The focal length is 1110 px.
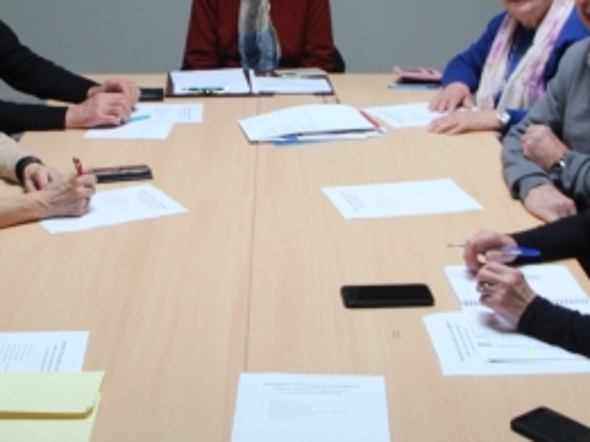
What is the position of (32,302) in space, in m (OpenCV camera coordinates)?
(-0.48, 0.15, 2.02)

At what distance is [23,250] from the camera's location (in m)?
2.27

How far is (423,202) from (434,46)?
3157mm

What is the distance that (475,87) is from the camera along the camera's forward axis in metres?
3.64

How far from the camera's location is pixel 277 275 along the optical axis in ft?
7.03

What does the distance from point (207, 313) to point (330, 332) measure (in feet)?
0.74

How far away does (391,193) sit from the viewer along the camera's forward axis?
2610mm

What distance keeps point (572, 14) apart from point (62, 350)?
6.15ft

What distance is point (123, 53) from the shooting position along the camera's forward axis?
5.55m

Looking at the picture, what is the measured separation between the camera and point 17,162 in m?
2.74

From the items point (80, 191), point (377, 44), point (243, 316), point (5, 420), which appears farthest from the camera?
point (377, 44)

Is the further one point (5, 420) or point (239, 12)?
point (239, 12)

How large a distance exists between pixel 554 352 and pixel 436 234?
1.89 ft

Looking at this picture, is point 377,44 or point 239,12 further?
point 377,44

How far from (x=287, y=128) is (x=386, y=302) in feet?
4.04

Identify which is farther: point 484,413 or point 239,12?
point 239,12

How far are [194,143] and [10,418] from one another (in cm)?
152

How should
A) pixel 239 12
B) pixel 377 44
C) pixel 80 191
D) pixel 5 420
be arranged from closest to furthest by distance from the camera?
pixel 5 420, pixel 80 191, pixel 239 12, pixel 377 44

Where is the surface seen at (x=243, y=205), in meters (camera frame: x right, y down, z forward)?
(-0.12, -0.04, 2.54)

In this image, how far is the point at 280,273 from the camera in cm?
215

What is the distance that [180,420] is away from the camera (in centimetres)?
162

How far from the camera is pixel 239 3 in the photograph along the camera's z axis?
4.13 m

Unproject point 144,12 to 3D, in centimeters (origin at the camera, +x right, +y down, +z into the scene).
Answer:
(-75, -104, 547)
